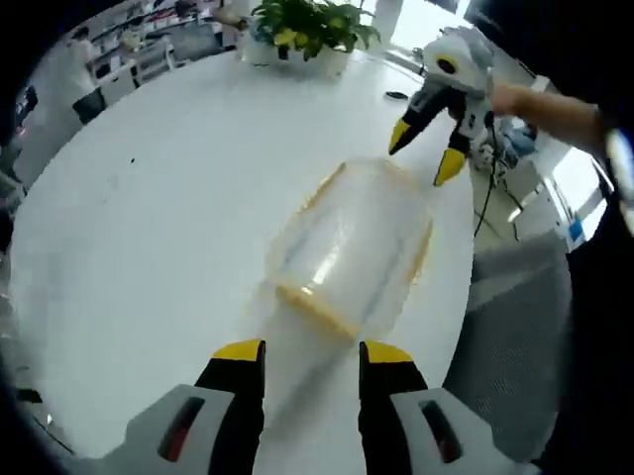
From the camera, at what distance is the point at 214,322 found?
0.180 m

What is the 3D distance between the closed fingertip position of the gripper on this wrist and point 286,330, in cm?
7.9

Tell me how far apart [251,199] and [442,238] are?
0.287 meters

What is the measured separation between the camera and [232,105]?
1.181 ft

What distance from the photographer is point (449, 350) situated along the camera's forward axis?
208 millimetres

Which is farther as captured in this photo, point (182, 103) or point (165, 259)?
point (182, 103)

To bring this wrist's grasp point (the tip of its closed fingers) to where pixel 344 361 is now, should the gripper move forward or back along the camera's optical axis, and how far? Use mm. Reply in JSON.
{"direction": "forward", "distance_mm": 63}

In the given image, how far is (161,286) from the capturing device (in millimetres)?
182

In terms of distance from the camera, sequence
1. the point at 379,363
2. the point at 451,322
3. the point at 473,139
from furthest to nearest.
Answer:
the point at 451,322 → the point at 473,139 → the point at 379,363

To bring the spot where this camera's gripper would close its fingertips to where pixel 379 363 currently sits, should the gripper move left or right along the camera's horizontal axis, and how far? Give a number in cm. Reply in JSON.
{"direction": "right", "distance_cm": 3.1}

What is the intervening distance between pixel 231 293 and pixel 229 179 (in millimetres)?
157

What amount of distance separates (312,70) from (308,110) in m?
0.278

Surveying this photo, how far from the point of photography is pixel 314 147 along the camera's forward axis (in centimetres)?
32.1

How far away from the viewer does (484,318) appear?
22.6 centimetres

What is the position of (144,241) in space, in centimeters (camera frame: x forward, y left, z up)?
(19.9, 21.3, 0.4)

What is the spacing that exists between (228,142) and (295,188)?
0.152 m

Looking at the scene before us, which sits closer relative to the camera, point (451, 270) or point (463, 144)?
point (463, 144)

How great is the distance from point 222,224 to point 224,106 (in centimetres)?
31.8

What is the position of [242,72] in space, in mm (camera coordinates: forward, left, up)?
(476, 233, 555)

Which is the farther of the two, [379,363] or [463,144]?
[463,144]

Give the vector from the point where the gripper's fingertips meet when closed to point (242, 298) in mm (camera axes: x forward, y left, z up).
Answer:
(74, 70, -3)

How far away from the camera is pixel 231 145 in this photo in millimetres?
295

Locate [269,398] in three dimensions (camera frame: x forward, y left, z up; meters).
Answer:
(0.156, 0.042, -0.145)

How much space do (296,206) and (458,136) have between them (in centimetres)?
21.5

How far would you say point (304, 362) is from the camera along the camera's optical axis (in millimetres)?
180

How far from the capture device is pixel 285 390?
6.42 inches

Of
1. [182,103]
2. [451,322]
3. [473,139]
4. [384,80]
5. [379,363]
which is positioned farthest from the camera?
[384,80]
